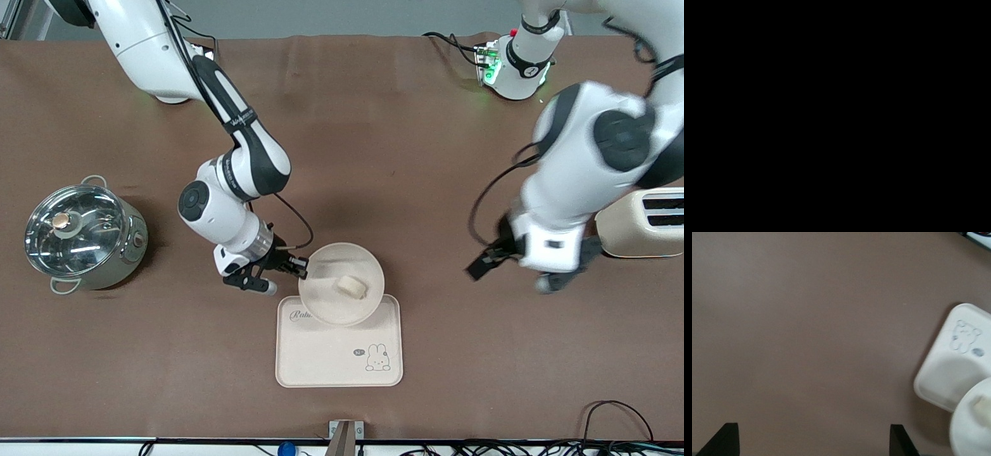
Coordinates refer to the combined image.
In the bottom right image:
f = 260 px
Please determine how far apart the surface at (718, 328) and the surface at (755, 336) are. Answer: around 7.3 cm
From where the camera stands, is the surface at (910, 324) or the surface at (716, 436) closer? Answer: the surface at (716, 436)
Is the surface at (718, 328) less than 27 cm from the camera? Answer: no
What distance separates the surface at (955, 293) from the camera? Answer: around 54.6 cm
